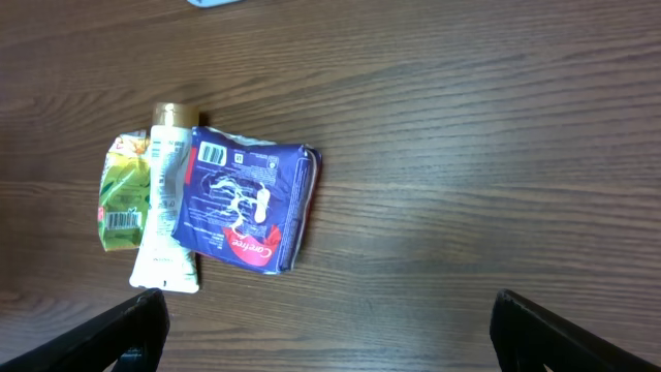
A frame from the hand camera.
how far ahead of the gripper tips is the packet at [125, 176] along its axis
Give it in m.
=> Roughly 0.26m.
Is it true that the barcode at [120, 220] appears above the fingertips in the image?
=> Yes.
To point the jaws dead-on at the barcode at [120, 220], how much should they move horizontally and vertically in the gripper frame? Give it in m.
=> 0.23m to the left, 0.12m down.
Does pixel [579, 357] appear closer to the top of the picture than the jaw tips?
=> No.
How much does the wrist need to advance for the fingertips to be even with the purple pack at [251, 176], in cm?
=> Roughly 22cm.
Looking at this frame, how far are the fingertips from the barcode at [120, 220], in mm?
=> Roughly 354mm.
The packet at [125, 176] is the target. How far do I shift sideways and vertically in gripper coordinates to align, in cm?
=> 22cm to the left, 7cm down.
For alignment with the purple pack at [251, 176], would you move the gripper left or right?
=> Left.
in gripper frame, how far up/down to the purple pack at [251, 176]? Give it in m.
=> 0.05m down.
